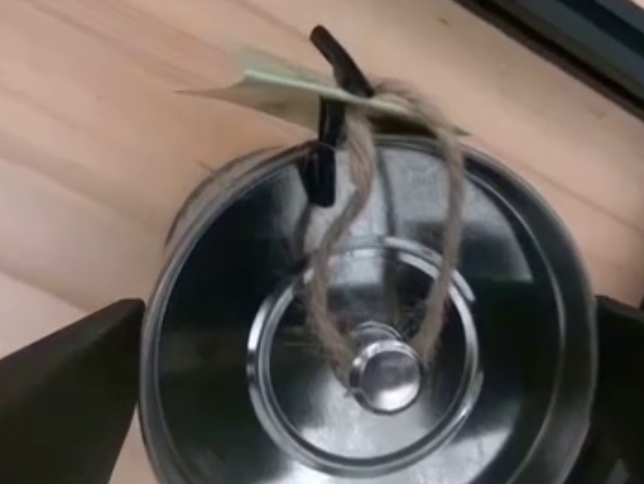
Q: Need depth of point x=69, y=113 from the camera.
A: about 16.6 cm
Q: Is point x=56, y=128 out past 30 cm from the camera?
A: no
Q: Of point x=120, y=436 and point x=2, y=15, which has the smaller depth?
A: point x=120, y=436
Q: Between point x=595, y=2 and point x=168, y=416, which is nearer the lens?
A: point x=168, y=416
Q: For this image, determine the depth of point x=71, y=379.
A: about 7.8 cm
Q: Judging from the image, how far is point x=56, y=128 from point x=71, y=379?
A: about 10.8 cm
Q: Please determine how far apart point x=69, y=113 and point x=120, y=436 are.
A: about 10.5 cm
